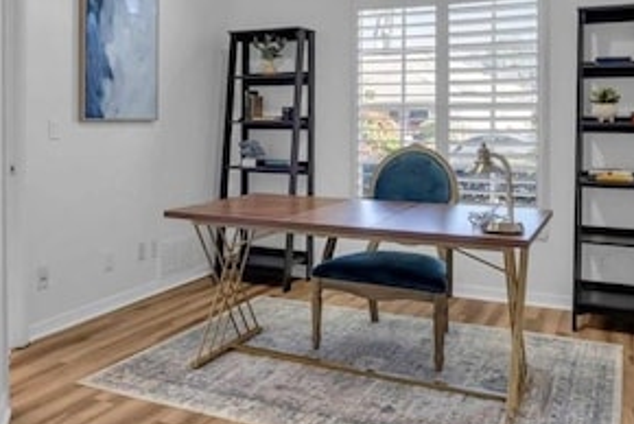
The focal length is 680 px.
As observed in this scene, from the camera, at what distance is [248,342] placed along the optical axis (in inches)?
142

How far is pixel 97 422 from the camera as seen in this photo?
272 centimetres

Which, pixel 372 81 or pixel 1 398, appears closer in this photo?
pixel 1 398

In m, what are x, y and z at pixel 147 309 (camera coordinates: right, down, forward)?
(-1.01, 0.56, 4.19)

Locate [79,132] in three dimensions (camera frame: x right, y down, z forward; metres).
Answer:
(-1.35, -0.46, 3.83)

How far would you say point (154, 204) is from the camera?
14.7 ft

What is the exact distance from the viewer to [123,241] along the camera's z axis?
13.9 feet

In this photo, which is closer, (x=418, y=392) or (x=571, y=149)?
(x=418, y=392)

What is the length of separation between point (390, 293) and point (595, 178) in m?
1.51

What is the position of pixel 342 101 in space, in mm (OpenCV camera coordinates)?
(178, -797, 4789)

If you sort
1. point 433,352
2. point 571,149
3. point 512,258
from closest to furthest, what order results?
point 512,258
point 433,352
point 571,149

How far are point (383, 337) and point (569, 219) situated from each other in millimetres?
1425

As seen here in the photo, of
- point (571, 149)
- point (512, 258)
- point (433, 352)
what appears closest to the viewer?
point (512, 258)

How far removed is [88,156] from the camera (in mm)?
3904

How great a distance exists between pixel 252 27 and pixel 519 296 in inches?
125

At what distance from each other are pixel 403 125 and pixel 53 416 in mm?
2813

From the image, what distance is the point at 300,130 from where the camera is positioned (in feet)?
15.9

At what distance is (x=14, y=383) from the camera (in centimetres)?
308

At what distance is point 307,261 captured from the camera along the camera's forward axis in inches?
186

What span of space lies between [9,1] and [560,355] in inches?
126

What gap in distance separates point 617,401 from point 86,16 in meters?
3.24

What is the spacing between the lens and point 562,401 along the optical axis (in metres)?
2.92

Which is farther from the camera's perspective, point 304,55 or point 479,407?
point 304,55
